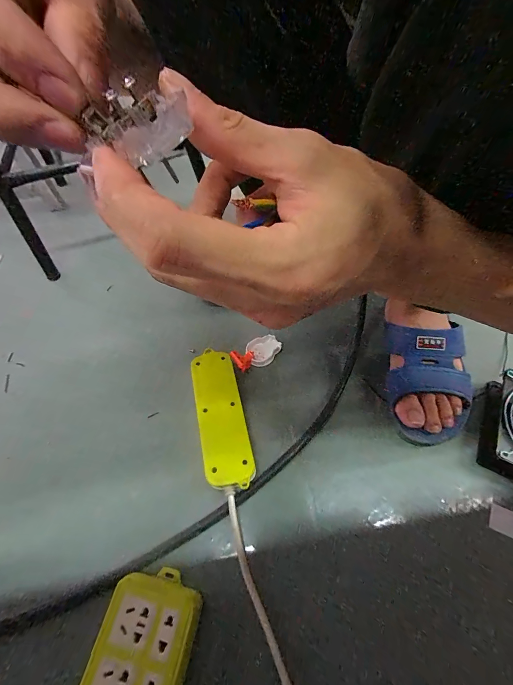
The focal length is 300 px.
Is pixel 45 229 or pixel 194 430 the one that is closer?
pixel 194 430

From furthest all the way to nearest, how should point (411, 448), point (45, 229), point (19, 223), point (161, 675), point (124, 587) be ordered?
point (45, 229) → point (19, 223) → point (411, 448) → point (124, 587) → point (161, 675)

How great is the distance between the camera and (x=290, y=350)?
448 mm

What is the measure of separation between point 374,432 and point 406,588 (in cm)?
15.5

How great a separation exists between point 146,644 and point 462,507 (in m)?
0.336

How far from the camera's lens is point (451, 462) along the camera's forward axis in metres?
0.348

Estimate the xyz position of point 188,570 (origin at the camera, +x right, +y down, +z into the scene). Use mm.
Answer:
(-71, 238, 316)

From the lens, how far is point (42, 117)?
0.310ft

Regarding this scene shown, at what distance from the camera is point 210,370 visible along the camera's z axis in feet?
1.330

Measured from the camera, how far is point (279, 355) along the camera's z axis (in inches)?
17.44

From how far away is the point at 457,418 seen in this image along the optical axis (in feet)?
1.178

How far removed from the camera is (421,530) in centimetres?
32.9

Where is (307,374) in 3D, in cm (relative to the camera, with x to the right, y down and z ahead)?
(7.3, 4.5, 42.8)

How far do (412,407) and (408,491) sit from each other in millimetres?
96

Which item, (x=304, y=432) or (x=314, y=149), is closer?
(x=314, y=149)

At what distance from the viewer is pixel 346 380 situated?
0.406 metres

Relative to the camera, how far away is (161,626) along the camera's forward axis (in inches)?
10.62

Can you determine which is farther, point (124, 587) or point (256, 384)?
point (256, 384)

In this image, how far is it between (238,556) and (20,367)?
1.391 feet

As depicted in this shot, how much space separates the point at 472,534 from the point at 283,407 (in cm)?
23.8

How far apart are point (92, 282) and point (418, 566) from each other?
63.0cm

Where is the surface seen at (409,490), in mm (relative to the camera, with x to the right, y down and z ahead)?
(175, 169, 346)

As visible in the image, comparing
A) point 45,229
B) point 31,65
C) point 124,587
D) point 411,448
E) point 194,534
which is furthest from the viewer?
point 45,229
